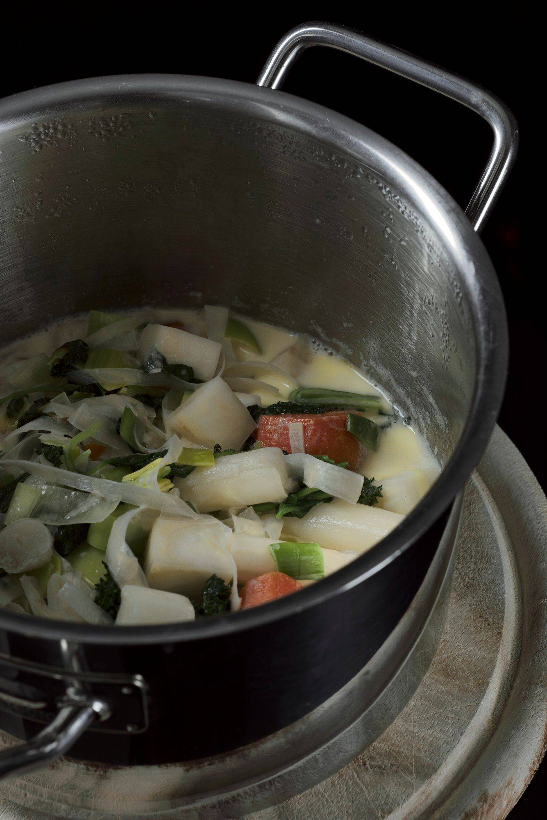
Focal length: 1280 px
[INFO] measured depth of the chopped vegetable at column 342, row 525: 48.2 cm
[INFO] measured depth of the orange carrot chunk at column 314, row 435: 50.8 cm
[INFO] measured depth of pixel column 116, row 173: 51.9 cm
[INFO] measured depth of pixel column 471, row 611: 48.1 cm
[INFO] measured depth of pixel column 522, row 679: 46.5 cm
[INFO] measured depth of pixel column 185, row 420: 51.1 cm
